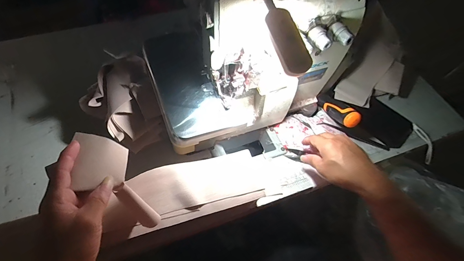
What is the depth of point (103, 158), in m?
0.277
